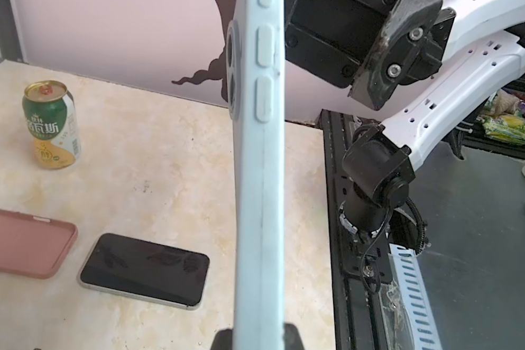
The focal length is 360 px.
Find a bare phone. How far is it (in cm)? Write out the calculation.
Pixel: (130, 267)
Edge pixels: (88, 257), (204, 284)
Size in the image = √((204 - 88)² + (284 - 257)²) = 119 px
True size ≈ 14.8 cm
Distance = focal length × true size / size in the image = 360 × 14.8 / 119 = 44.8 cm
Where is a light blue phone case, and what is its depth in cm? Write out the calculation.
Pixel: (254, 53)
Edge pixels: (236, 191), (283, 190)
Size in the image = √((283 - 236)² + (191 - 190)²) = 47 px
True size ≈ 1.1 cm
Distance = focal length × true size / size in the image = 360 × 1.1 / 47 = 8.4 cm
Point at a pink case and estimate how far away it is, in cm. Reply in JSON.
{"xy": [21, 243], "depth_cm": 44.8}
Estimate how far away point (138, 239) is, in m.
0.475
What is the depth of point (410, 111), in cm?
47.3
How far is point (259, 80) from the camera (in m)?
0.087
